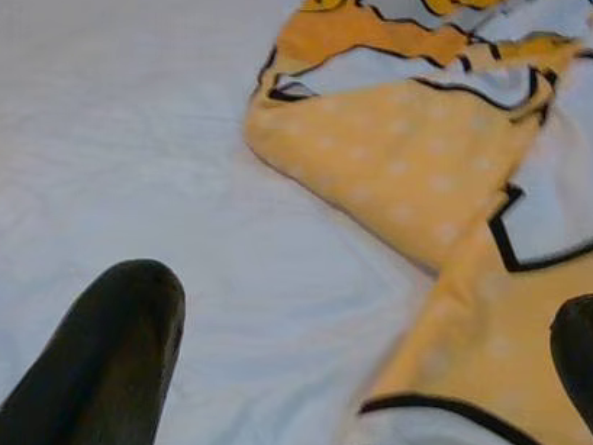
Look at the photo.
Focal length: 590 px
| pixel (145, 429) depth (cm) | 8.3 |
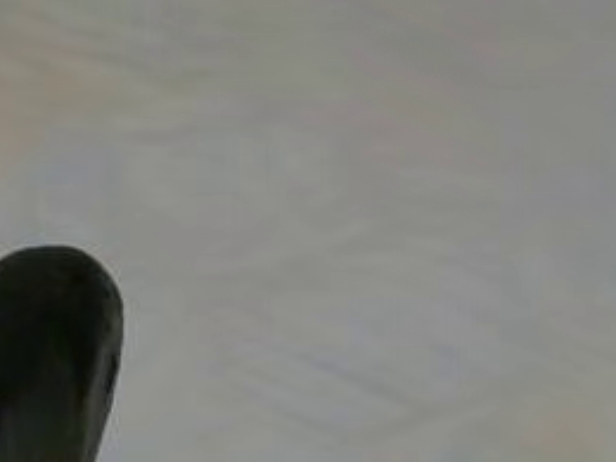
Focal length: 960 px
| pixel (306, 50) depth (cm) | 56.0 |
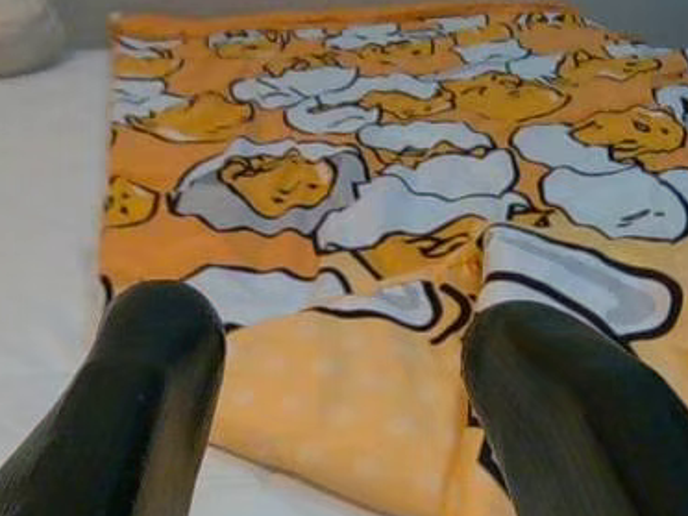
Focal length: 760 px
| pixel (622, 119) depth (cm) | 78.0 |
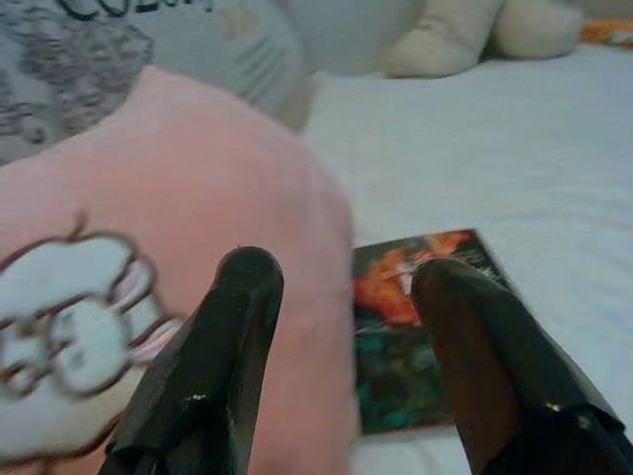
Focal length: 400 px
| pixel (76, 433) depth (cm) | 13.2 |
